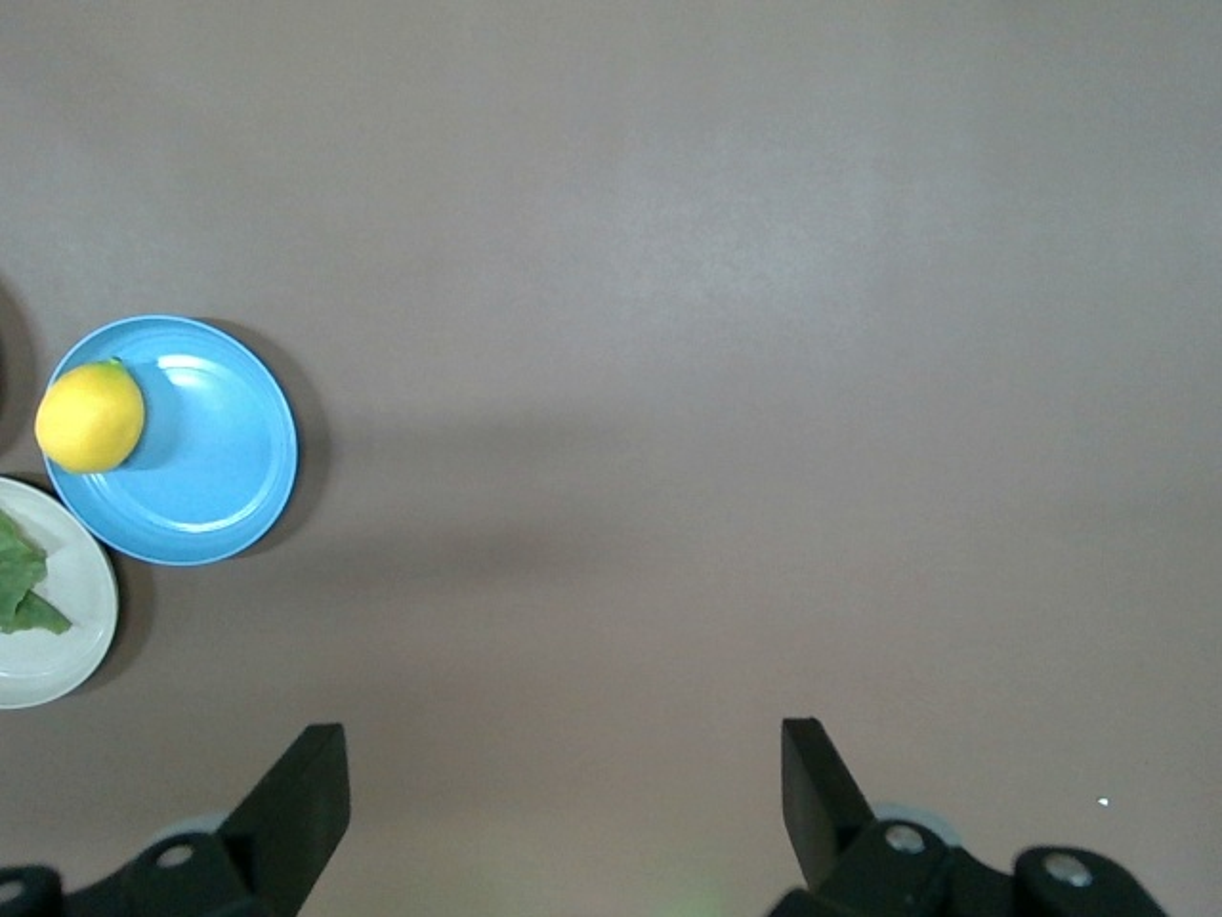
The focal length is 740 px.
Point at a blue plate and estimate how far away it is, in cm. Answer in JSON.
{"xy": [201, 488], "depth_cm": 59.4}
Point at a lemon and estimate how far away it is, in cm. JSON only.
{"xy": [90, 411], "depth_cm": 51.9}
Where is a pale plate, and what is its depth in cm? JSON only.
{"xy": [44, 663], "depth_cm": 60.8}
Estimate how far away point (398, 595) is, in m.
0.62
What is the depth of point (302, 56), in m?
0.55
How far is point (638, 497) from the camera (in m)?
0.61
